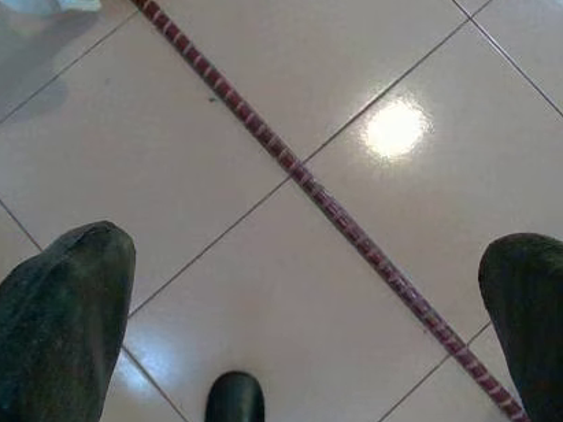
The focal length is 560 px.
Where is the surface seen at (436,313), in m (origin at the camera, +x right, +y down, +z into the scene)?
(0.192, 0.127, 0.696)

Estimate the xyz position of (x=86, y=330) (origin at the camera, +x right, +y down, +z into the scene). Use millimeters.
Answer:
(-27, 17, 76)

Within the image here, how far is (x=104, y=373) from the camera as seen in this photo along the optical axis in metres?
0.087

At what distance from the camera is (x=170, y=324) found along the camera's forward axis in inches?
26.51

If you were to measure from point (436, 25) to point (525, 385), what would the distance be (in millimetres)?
730

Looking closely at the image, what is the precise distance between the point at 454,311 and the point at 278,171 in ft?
0.920

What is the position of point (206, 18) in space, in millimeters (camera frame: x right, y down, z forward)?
(-99, -252, 730)

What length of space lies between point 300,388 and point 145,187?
31.4 cm

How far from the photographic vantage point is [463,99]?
737 mm

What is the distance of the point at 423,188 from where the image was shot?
71.6 cm

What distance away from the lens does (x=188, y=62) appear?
72.0 cm

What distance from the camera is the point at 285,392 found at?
669 millimetres

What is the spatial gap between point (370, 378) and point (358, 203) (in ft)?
0.713

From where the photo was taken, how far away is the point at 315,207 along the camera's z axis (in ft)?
2.316

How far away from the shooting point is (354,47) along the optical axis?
73.4 centimetres

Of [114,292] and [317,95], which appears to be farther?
[317,95]

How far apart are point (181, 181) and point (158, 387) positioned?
25.4cm

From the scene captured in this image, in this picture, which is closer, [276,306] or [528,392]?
[528,392]

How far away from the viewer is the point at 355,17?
0.741 meters

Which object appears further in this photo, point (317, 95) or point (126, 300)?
point (317, 95)

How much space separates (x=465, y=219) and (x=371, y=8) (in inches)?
11.87
